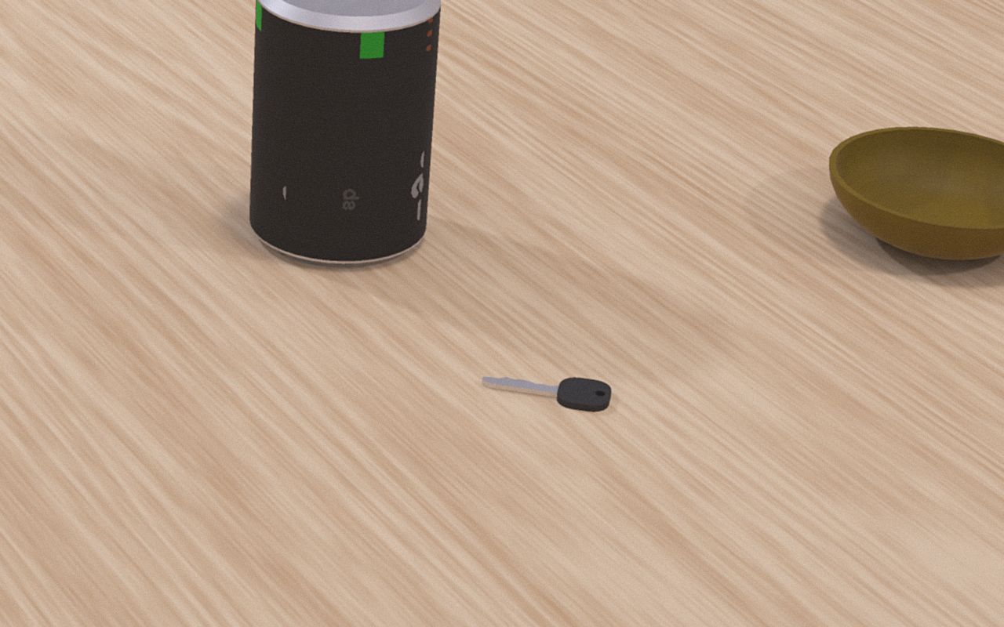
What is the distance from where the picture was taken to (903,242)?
1074mm

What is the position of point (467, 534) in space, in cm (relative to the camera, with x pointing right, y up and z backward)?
(-1.2, -7.6, -87.9)

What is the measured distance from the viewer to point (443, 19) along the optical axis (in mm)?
1294

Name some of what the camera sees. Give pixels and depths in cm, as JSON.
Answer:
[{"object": "key", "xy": [565, 393], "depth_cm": 96.4}]

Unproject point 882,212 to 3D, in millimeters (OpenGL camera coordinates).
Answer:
(159, 42, -1067)

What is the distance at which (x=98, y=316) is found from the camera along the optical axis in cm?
99.6

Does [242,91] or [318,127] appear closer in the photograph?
[318,127]

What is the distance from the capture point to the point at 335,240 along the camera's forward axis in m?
1.04

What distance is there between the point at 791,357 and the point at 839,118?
244 mm

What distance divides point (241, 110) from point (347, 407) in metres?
0.27

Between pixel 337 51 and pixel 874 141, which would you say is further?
pixel 874 141

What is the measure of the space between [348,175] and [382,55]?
0.172ft

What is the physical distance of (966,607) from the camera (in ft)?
2.83

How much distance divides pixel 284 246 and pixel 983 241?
0.29 m

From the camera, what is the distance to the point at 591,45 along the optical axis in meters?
1.28

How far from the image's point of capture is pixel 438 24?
102.4 cm

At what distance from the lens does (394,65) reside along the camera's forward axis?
3.302 ft

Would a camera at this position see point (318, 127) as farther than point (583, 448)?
Yes
